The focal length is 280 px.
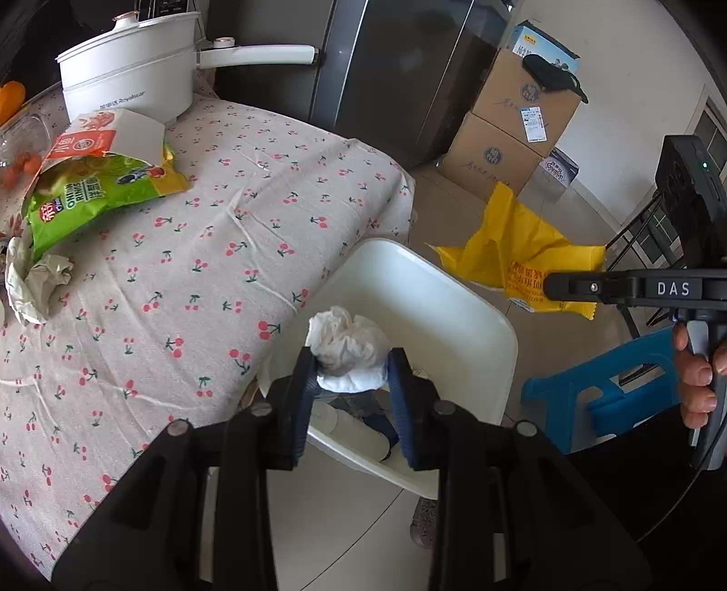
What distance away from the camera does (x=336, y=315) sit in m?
0.131

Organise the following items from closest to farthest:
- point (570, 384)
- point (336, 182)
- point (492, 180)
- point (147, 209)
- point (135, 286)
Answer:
point (135, 286) < point (147, 209) < point (336, 182) < point (570, 384) < point (492, 180)

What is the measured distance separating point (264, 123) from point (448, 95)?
0.701 m

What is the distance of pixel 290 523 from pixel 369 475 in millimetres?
157

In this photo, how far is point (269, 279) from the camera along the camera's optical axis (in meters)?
0.193

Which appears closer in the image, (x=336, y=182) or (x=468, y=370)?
(x=336, y=182)

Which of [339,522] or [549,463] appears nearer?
[549,463]

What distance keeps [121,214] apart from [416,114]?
0.739 meters

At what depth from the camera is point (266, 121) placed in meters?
0.339

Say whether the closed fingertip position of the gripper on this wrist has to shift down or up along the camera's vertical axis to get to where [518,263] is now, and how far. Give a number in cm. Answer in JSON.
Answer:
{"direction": "up", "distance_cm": 4.9}

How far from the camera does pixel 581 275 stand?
0.417 ft

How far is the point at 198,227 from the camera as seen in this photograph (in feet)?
0.673

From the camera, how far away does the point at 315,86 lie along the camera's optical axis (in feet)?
1.430

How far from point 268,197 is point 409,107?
1.875 ft

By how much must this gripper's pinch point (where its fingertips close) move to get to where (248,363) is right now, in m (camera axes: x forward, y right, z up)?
(0.031, -0.064, -0.013)

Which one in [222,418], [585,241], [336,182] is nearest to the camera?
[222,418]

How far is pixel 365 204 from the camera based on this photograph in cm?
26.6

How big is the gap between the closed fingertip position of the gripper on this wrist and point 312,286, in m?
0.089

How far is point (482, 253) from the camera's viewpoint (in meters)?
0.159

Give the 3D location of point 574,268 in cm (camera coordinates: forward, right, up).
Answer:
(13.5, 14.1, 1.1)

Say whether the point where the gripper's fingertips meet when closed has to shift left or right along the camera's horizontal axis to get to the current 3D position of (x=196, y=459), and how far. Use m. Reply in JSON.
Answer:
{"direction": "left", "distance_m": 0.043}

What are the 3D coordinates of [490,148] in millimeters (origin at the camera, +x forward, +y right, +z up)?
(842, 509, 504)

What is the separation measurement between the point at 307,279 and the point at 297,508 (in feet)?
1.252

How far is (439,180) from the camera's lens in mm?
981

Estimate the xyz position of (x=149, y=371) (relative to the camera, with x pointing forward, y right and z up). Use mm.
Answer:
(136, -127, -53)

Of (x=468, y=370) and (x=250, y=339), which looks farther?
(x=468, y=370)

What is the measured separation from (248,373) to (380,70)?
55.5cm
